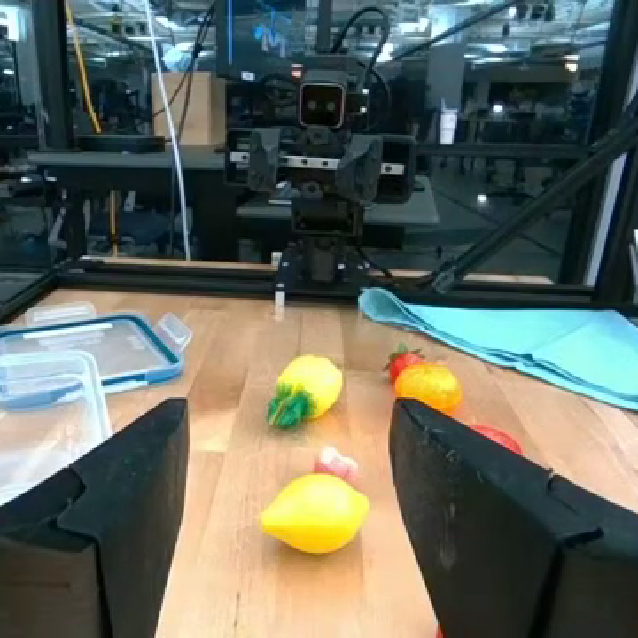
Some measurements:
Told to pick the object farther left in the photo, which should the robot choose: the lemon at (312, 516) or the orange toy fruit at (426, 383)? The lemon.
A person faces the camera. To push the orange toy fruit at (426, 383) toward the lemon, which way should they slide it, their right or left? Right.
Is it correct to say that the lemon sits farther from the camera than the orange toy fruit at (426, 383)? No.
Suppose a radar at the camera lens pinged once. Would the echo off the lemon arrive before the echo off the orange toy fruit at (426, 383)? Yes.
